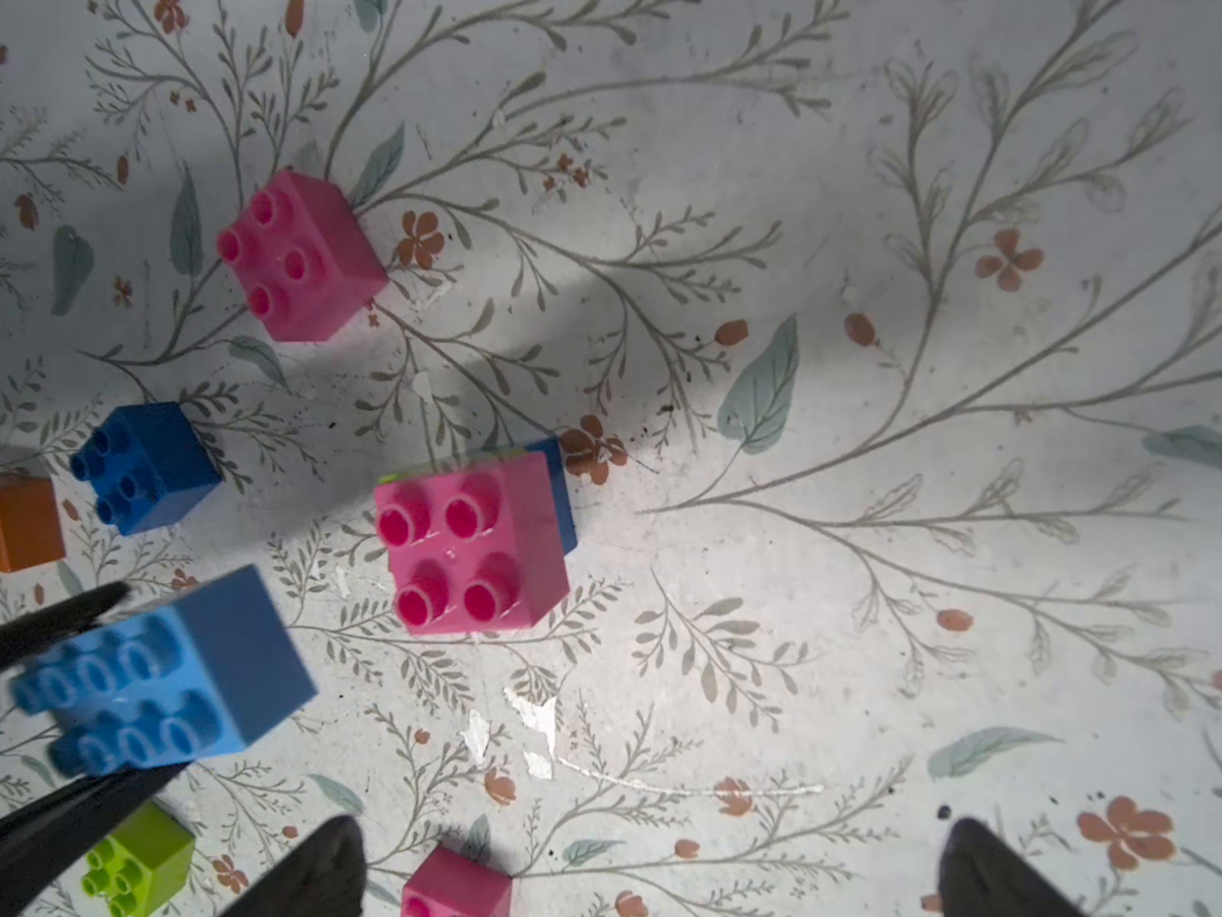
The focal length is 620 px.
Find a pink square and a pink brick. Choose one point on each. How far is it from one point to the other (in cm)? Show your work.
Pink square: pixel (467, 526), depth ≈ 12.3 cm
Pink brick: pixel (302, 258), depth ≈ 16.9 cm
Offset in the image plane ≈ 8.9 cm
Depth offset = 16.9 − 12.3 = 4.6 cm
Distance = √(offset in the image plane² + depth offset²) = √(8.9² + 4.6²) = 10.0 cm
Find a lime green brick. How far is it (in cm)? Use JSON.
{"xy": [136, 875], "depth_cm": 25.4}
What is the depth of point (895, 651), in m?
0.162
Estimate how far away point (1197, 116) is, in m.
0.122
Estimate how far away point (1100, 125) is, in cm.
12.7
